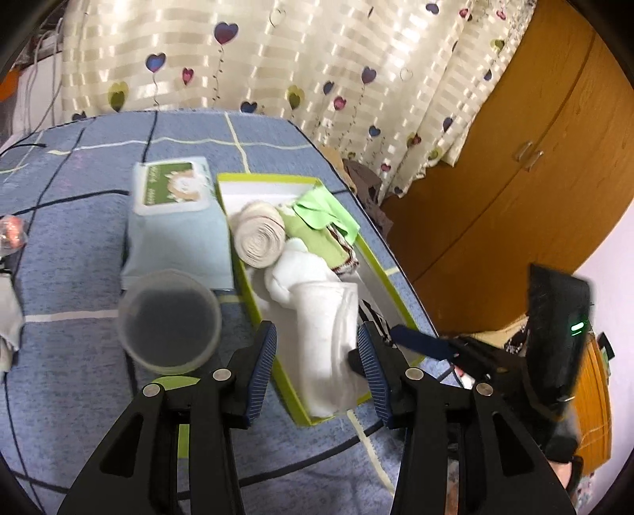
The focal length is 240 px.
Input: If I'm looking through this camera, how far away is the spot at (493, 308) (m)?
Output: 0.758 m.
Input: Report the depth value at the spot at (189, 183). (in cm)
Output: 18.6 cm.
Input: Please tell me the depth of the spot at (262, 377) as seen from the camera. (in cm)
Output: 8.6 cm.
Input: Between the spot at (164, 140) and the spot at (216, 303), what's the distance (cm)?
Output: 35.2 cm.
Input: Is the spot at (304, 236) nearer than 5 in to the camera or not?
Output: No.
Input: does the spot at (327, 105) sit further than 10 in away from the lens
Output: Yes.
